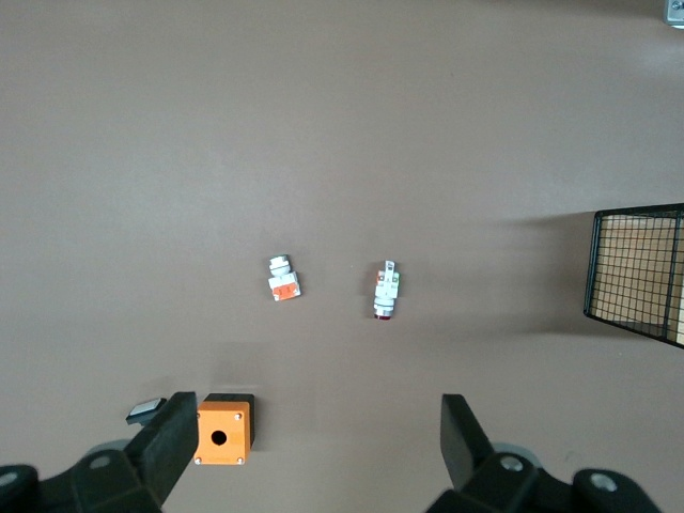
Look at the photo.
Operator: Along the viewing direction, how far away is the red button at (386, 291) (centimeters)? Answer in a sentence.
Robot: The camera is separated from the red button at (386, 291) by 57.9 cm.
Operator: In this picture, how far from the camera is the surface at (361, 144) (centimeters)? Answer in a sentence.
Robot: The surface at (361, 144) has a depth from the camera of 60.0 cm.
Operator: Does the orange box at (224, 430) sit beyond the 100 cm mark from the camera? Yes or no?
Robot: no
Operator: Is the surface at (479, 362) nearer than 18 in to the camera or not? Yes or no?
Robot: no
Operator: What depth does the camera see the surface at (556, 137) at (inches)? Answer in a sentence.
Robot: The depth of the surface at (556, 137) is 23.5 in.
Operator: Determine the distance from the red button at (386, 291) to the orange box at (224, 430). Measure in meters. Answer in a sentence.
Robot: The distance of the red button at (386, 291) from the orange box at (224, 430) is about 0.295 m.
